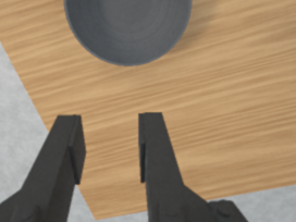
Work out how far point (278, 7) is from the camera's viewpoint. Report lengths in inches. Point (278, 7) sits about 11.5 in away.
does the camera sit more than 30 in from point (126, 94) no
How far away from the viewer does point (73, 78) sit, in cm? It's about 33.1 cm away.
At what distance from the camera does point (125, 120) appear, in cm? It's about 36.8 cm away.
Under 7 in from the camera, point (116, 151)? no
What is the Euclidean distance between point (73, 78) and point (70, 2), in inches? Straight line: 4.4 in.
